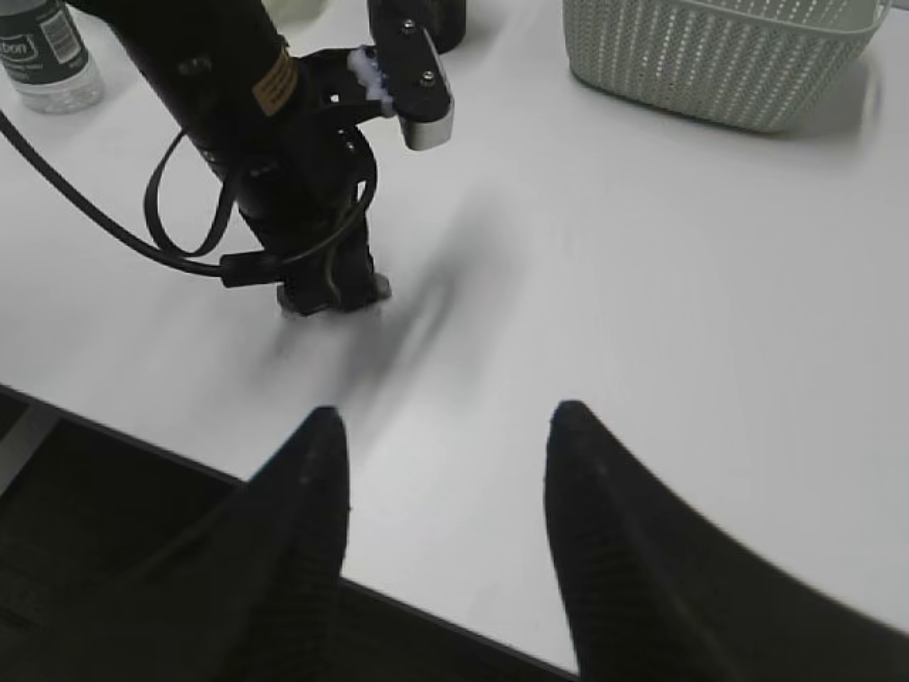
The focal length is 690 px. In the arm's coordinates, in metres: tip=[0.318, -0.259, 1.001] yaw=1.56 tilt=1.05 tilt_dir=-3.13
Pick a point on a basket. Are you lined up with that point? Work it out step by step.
Basket: at (749, 64)
Going straight down, the gripper lands at: (470, 667)
Gap right in the image ≈ 0.184 m
Gap up in the image ≈ 0.322 m
Image right, in the arm's axes = (cos(yaw), sin(yaw)) = (cos(1.56), sin(1.56)) = (0.011, 1.000)
Image up, in the arm's axes = (-sin(yaw), cos(yaw)) = (-1.000, 0.011)
Move = gap right × image right + gap up × image up = 0.184 × (0.011, 1.000) + 0.322 × (-1.000, 0.011) = (-0.320, 0.188) m
Target = tip + move = (0.318, -0.259) + (-0.320, 0.188) = (-0.002, -0.071) m
Distance to move = √((-0.320)² + 0.188²) = 0.371 m
Lined up (within 0.02 m)? 0.371 ≥ 0.02, so no
